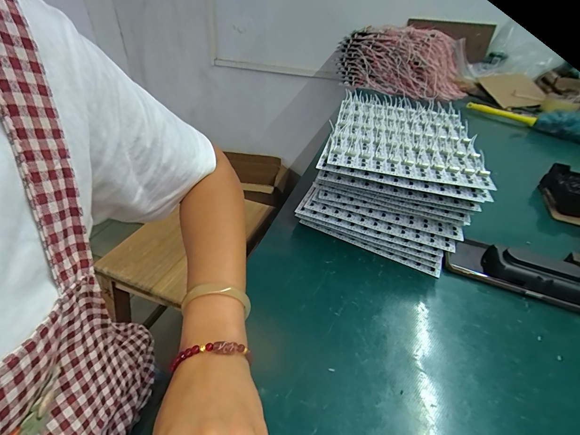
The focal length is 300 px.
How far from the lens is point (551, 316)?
1.136 feet

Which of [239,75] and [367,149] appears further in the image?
[239,75]

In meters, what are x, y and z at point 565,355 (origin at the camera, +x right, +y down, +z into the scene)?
(0.282, 0.141, 0.305)

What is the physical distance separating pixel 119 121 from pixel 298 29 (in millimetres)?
1144

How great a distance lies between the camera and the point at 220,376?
0.210 meters

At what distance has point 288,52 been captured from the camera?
49.23 inches

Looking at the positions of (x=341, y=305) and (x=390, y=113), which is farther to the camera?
(x=390, y=113)

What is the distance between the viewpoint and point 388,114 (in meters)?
0.496

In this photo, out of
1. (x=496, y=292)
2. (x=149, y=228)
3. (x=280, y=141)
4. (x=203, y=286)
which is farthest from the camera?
(x=280, y=141)

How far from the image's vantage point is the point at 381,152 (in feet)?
1.332

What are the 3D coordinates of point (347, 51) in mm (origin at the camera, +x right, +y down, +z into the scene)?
(198, -575, 1031)

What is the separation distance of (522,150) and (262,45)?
1066mm

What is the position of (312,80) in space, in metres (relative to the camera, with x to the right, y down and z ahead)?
(0.093, -0.570, 1.244)

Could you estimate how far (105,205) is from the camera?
0.858 feet

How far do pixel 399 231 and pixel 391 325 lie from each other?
0.408 feet

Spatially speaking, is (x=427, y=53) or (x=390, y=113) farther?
(x=427, y=53)

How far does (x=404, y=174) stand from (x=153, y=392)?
1.254ft

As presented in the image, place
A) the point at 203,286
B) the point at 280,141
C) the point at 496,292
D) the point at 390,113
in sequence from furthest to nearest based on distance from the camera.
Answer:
the point at 280,141, the point at 390,113, the point at 496,292, the point at 203,286

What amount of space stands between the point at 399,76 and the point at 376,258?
2.734ft

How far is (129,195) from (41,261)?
0.323 ft

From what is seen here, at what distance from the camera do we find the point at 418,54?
0.952 metres

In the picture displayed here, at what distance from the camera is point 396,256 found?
398 mm

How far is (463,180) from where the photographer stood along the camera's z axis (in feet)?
1.174
